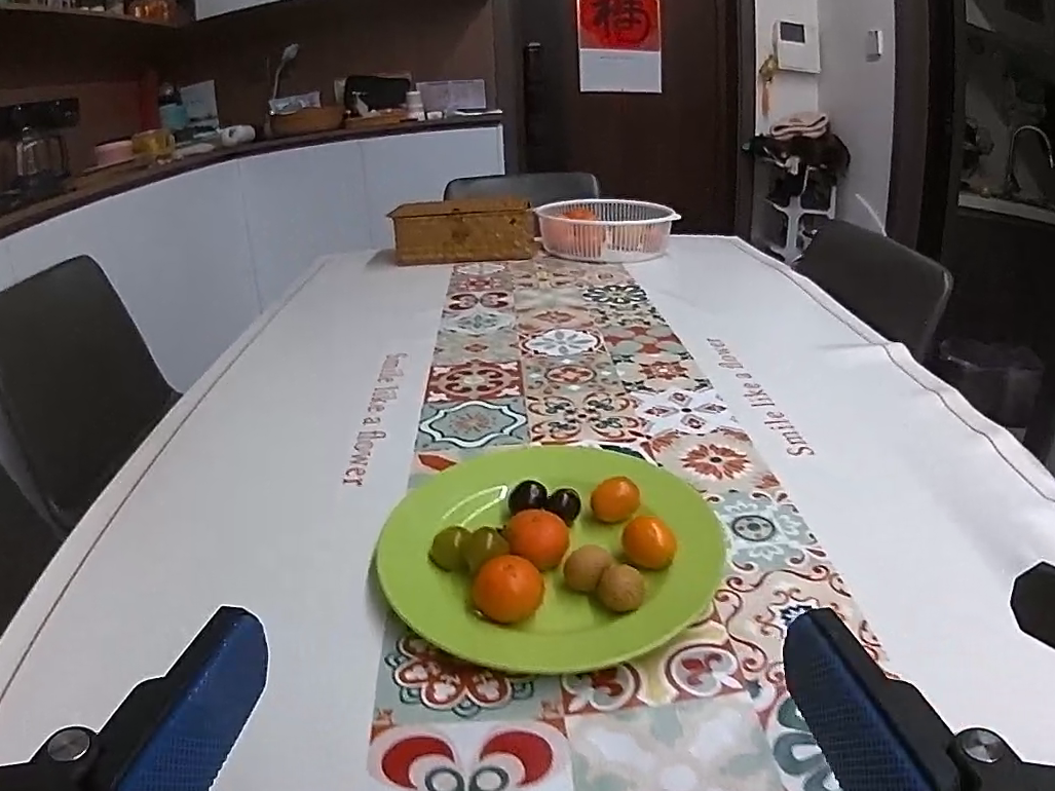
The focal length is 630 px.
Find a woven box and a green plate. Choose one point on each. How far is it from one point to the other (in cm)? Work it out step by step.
Woven box: at (472, 228), depth ~ 108.5 cm
Green plate: at (569, 632), depth ~ 34.4 cm
Offset in the image plane ~ 49.2 cm
Depth offset = 108.5 - 34.4 = 74.1 cm
Distance = sqrt(offset in the image plane**2 + depth offset**2) = sqrt(49.2**2 + 74.1**2) = 88.9 cm
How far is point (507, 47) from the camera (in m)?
1.968
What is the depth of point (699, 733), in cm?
28.4
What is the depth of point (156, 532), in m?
0.443
